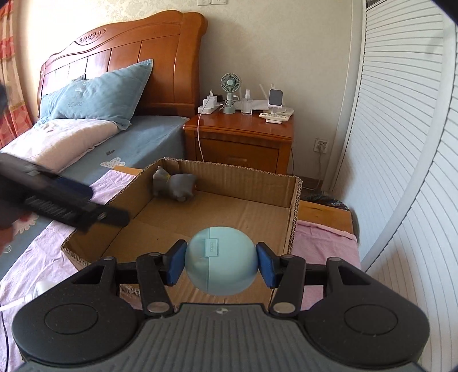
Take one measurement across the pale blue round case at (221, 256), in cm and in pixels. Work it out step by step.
True span ≈ 4.2 cm
Edge pixels: (221, 226), (221, 296)
Span in the image = 296 − 226 = 70 px
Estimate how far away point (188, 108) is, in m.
1.031
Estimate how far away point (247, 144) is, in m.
0.874
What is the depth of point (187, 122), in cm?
92.9
